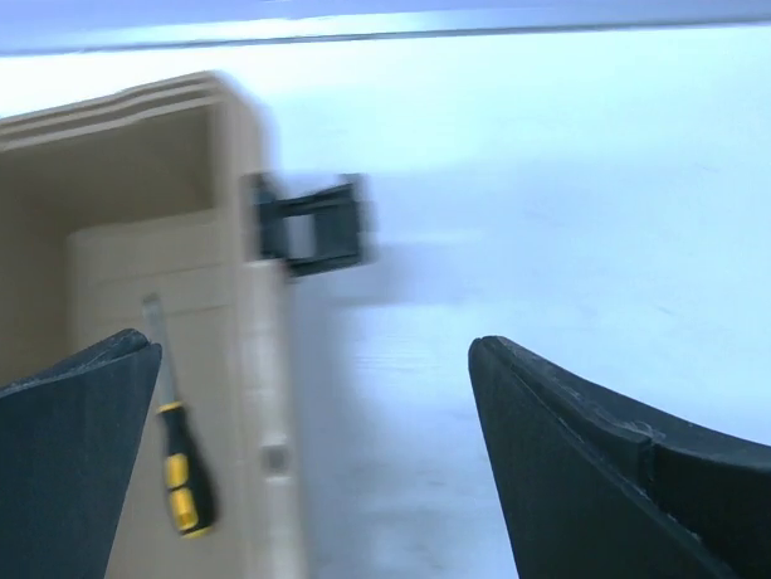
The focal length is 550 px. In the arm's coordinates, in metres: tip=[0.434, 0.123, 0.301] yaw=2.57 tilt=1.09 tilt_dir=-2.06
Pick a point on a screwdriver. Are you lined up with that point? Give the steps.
Screwdriver: at (186, 478)
Going straight down, the gripper lands at: (377, 374)
Gap right in the picture ≈ -0.146 m
Gap up in the picture ≈ -0.078 m
Picture right, in the arm's axes = (cos(yaw), sin(yaw)) = (cos(2.57), sin(2.57)) = (-0.841, 0.541)
Picture up, in the arm's axes = (-sin(yaw), cos(yaw)) = (-0.541, -0.841)
Move = gap right × picture right + gap up × picture up = -0.146 × (-0.841, 0.541) + (-0.078) × (-0.541, -0.841) = (0.165, -0.013) m
Target = tip + move = (0.434, 0.123) + (0.165, -0.013) = (0.599, 0.110) m
Length of the move = √(0.165² + (-0.013)²) = 0.166 m
Lined up (within 0.02 m)? 0.166 ≥ 0.02, so no
